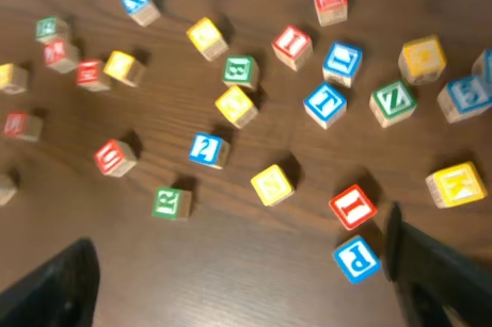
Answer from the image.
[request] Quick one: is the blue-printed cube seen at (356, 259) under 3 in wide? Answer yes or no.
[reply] yes
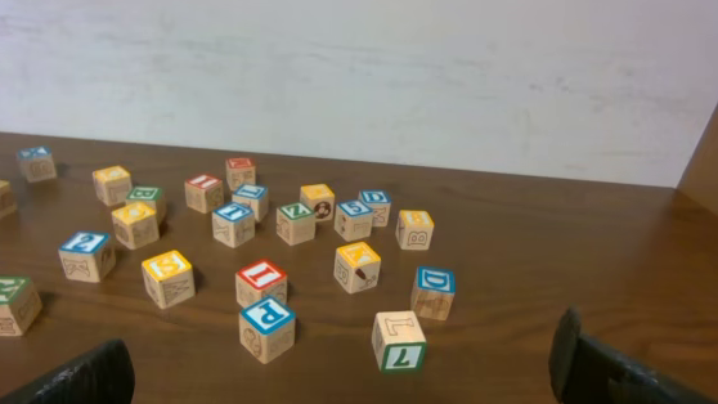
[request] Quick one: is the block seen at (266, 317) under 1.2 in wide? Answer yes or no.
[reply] no
